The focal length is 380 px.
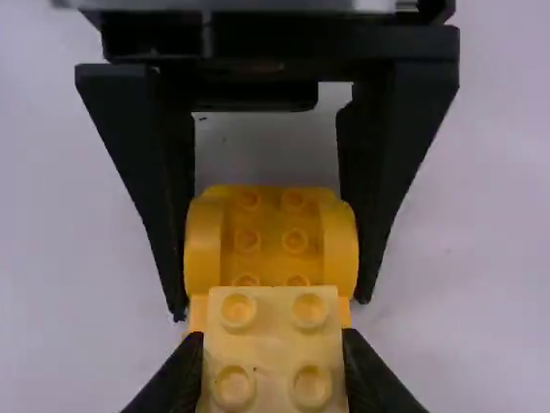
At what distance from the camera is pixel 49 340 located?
0.432ft

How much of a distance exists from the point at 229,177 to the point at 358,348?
10.6cm

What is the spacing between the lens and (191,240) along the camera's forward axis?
0.376 ft

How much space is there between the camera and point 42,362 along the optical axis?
0.128m

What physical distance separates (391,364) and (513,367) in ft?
0.146

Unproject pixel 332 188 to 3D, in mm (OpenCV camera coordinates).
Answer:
(26, -8, 167)

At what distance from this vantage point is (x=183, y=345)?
0.267 ft

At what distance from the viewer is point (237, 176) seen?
168 millimetres

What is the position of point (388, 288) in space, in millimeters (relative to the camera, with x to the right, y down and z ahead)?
(44, 32, 146)

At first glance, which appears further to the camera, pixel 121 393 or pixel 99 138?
pixel 99 138

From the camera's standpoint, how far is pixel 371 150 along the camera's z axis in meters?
0.114

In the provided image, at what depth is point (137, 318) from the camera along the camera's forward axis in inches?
5.37

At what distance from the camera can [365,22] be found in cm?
9.7

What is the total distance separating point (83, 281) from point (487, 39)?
0.248 metres

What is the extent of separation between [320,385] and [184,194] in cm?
6.9

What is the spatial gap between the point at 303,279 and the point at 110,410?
0.251 feet

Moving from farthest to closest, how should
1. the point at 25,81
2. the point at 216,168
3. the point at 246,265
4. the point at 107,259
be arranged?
the point at 25,81
the point at 216,168
the point at 107,259
the point at 246,265

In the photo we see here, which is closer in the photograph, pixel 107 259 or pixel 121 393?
pixel 121 393

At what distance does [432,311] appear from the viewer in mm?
142

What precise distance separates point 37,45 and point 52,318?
0.497 ft

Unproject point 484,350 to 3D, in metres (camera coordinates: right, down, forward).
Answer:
(0.077, 0.053, 0.136)

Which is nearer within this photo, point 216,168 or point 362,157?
point 362,157

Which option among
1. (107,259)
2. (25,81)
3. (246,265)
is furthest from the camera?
(25,81)
